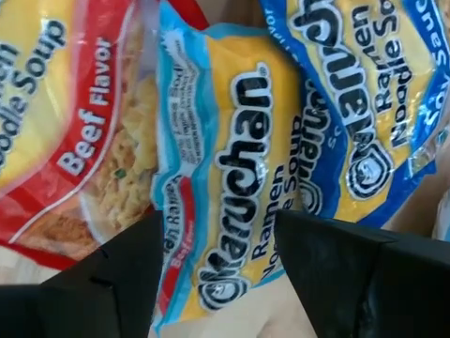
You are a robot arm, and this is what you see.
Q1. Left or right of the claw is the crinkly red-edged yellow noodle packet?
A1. Left

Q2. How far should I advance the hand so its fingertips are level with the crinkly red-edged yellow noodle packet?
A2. 1.8 cm

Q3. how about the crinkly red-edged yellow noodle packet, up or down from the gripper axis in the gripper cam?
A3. Up

